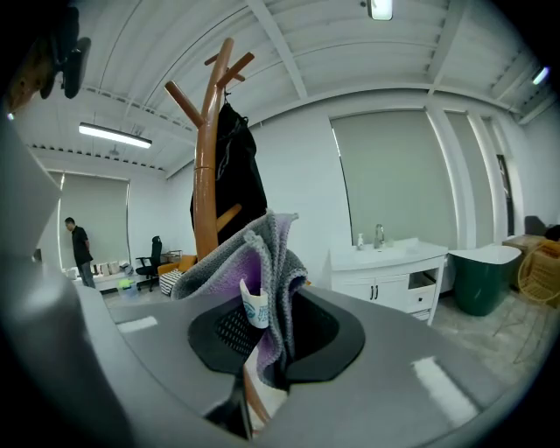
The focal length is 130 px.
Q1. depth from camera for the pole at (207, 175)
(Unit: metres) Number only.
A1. 0.171

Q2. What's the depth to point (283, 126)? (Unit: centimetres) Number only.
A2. 164.1

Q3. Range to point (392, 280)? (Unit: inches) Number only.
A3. 30.3

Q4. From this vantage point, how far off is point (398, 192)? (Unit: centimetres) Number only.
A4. 115.6

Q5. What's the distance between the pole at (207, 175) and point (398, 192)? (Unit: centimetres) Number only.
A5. 173.1

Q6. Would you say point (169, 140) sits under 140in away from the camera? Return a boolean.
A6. True

